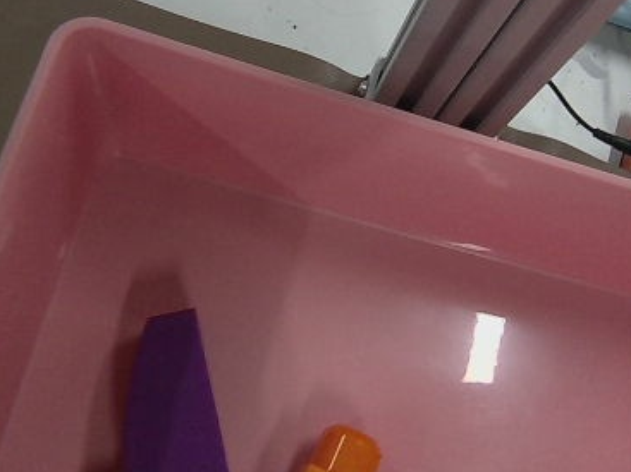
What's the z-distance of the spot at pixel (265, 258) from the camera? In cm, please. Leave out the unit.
41.1
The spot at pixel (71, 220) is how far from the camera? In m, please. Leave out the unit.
0.402
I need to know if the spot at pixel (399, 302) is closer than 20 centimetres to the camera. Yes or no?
No
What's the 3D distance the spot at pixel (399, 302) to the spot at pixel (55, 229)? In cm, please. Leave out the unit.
17.0
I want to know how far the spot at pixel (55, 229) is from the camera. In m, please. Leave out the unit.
0.384
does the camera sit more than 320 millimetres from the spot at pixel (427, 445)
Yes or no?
Yes
